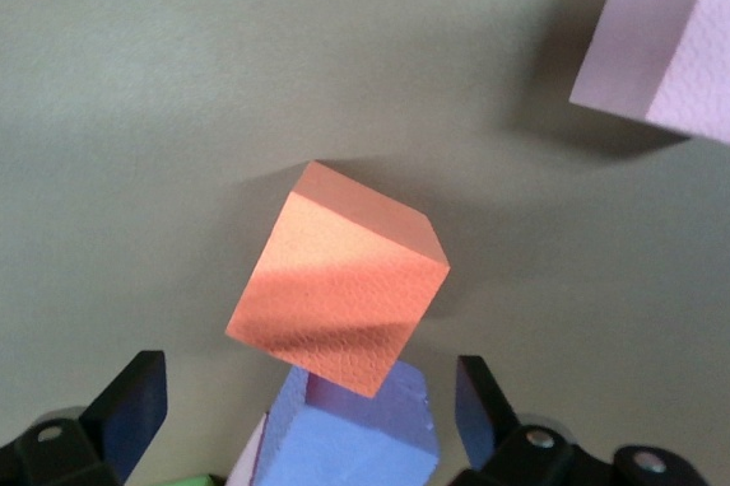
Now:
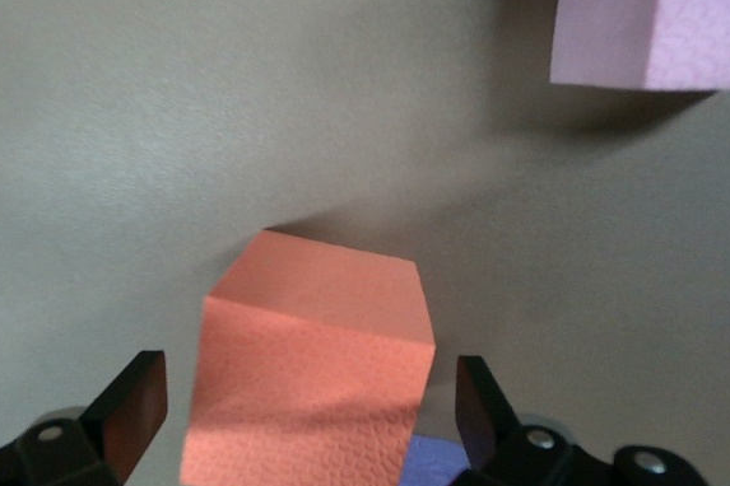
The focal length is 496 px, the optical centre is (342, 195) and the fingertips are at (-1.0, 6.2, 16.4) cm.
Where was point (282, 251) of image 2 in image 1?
[333, 179]
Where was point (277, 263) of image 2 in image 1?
[332, 186]
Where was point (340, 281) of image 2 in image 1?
[378, 211]
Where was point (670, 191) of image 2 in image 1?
[633, 207]
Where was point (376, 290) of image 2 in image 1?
[404, 224]
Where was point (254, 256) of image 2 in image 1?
[313, 176]
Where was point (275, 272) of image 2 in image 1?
[332, 192]
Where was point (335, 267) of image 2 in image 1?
[373, 201]
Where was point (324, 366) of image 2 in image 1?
[364, 265]
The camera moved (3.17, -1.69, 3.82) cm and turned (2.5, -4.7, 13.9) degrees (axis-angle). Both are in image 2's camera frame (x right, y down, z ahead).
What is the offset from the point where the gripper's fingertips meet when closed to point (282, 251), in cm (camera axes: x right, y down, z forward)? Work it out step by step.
Same point in image 1: (333, 179)
Lens distortion: small
Without the rotation = (333, 179) rotated by (-2.5, 4.7, -13.9) degrees = (372, 198)
Disparity in x = 372 - 282 = 90 px
Pixels from centre = 372 - 342 = 30 px
Depth = (focal length * move right - pixels from centre * move ahead) / disparity = (496 * 3.17 - 30 * 3.82) / 90 = (1572.32 - 114.6) / 90 = 1457.72 / 90 = 16.2 cm
Right of the camera = (x - centre x) * depth / focal length = (282 - 342) * 16.2 / 496 = -2.0 cm
Down from the camera = (y - centre y) * depth / focal length = (251 - 195) * 16.2 / 496 = 1.8 cm
Offset = (right, down, depth) - fingertips = (-2.0, 1.8, 16.2) - (-1.0, 6.2, 16.4) = (-1.0, -4.4, -0.2) cm
Is that point where the fingertips would close? no
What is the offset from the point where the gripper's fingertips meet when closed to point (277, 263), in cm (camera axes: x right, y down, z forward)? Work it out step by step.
Same point in image 1: (332, 186)
Lens distortion: small
Without the rotation = (332, 186) rotated by (-2.5, 4.7, -13.9) degrees = (373, 205)
Disparity in x = 373 - 277 = 96 px
Pixels from centre = 373 - 342 = 31 px
Depth = (focal length * move right - pixels from centre * move ahead) / disparity = (496 * 3.17 - 31 * 3.82) / 96 = (1572.32 - 118.42) / 96 = 1453.9 / 96 = 15.1 cm
Right of the camera = (x - centre x) * depth / focal length = (277 - 342) * 15.1 / 496 = -2.0 cm
Down from the camera = (y - centre y) * depth / focal length = (263 - 195) * 15.1 / 496 = 2.1 cm
Offset = (right, down, depth) - fingertips = (-2.0, 2.1, 15.1) - (-1.0, 6.2, 16.4) = (-1.0, -4.1, -1.3) cm
Is that point where the fingertips would close? no
